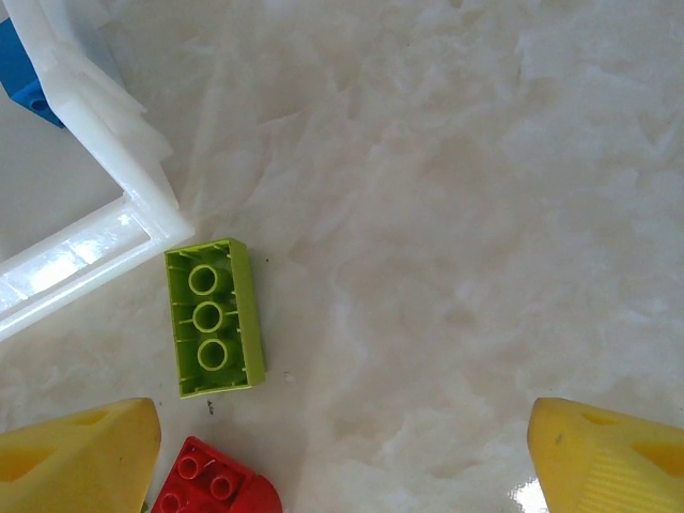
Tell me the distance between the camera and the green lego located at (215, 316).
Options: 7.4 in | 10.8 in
7.4 in
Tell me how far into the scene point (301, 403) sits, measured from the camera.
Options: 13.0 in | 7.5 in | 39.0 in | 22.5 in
7.5 in
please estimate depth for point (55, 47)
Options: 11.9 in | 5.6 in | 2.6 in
5.6 in
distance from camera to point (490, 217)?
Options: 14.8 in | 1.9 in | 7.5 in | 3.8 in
7.5 in
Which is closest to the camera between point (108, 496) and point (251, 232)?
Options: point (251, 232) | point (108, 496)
point (108, 496)
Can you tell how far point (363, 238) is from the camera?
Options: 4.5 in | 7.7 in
7.7 in
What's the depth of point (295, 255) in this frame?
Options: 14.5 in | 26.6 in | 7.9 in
7.9 in
